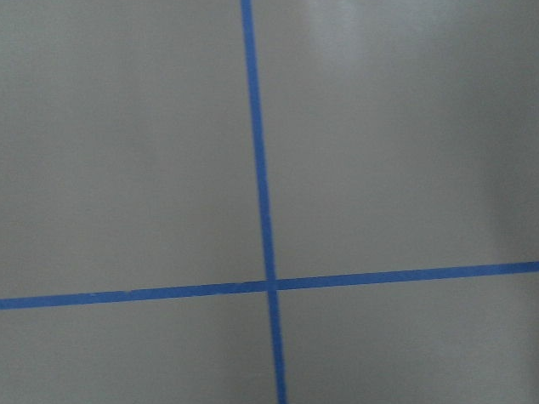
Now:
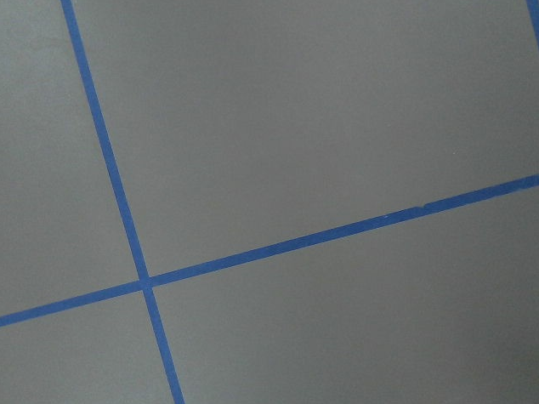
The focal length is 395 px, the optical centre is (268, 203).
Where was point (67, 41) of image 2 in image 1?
out of view
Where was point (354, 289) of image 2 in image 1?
[50, 360]
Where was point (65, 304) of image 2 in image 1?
out of view
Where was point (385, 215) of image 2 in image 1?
[93, 293]
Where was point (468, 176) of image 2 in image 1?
[175, 271]
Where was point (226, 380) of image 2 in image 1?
out of view
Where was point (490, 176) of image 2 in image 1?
[195, 275]
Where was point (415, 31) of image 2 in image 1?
[153, 127]
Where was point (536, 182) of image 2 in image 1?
[235, 289]
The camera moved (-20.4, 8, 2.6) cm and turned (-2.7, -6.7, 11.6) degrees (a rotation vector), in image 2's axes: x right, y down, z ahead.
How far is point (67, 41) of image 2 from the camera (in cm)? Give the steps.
Match in image 1: out of view, so can't triangulate
Depth ≈ 37.3 cm
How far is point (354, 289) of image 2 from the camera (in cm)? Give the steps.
Match in image 1: (50, 360)
Lens distortion: small
With the camera's turn undone = (50, 360) rotated by (2.7, 6.7, -11.6) degrees = (141, 365)
Disparity in x = 141 - 354 = -213 px
Pixels from centre = 141 - 268 = -127 px
Depth = (focal length · move right - pixels from centre · move ahead) / disparity = (395 · (-20.4) - (-127) · 2.6) / (-213) = (-8058 - (-330.2)) / (-213) = -7727.8 / (-213) = 36.3 cm
